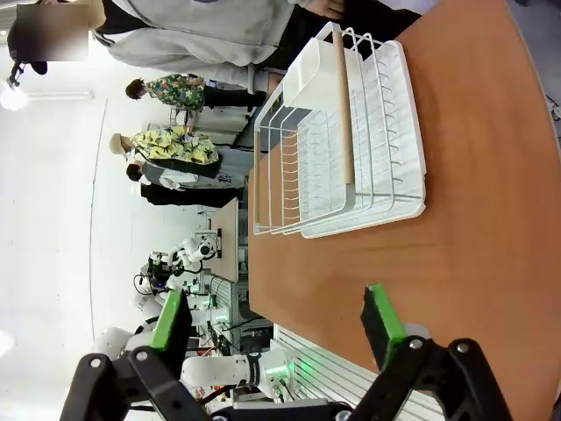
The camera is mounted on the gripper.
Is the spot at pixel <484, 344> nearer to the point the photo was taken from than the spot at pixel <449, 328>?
yes
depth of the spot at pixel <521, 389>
0.249 m
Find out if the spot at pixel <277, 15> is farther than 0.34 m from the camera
yes
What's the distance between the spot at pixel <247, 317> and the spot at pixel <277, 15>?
2.016 m
